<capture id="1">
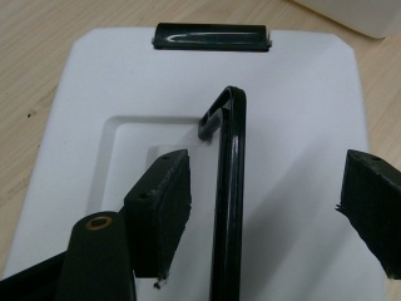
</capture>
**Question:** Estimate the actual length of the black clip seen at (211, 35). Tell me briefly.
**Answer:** Best guess, 6.8 cm.

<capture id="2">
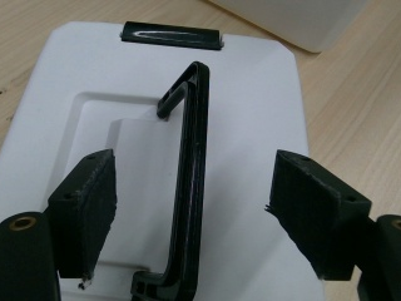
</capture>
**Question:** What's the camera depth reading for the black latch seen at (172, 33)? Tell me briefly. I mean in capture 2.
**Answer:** It's about 18.7 cm away.

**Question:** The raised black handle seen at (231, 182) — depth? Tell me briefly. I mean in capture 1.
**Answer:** Roughly 9.4 cm.

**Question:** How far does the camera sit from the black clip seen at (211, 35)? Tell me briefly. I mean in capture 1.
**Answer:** It's about 16.1 cm away.

